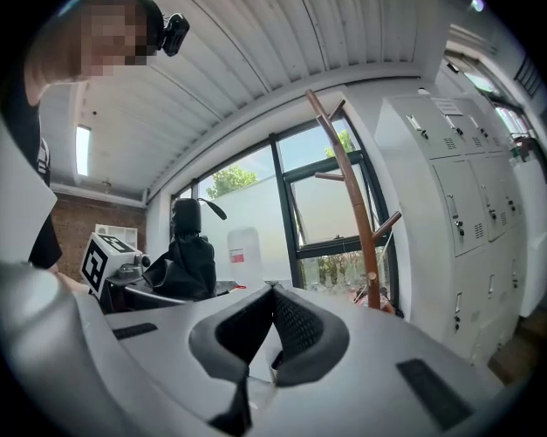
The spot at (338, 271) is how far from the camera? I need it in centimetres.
115.4
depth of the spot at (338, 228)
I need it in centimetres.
127.0
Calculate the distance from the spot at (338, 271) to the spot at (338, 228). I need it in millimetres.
437
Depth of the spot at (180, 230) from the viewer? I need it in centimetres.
15.0
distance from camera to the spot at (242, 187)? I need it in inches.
67.4
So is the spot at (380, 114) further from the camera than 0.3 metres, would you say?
yes
